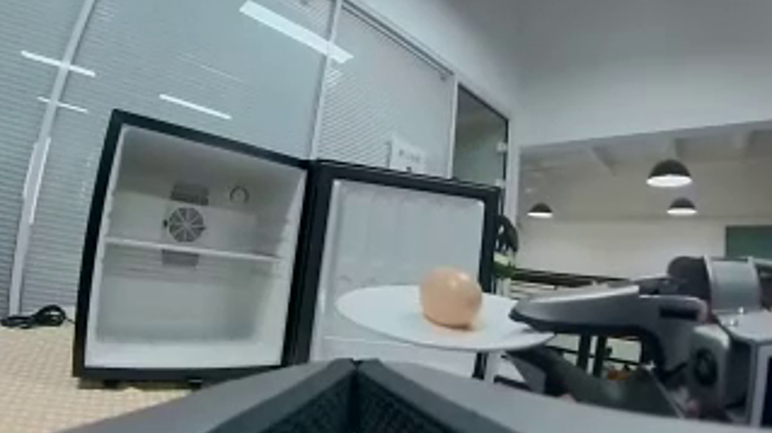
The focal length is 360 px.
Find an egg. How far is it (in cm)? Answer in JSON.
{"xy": [451, 293], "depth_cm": 23.1}
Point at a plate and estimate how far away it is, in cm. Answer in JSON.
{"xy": [398, 318], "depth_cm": 23.0}
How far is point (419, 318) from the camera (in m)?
0.240
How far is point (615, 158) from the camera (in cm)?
319.4
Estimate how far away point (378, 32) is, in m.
2.058
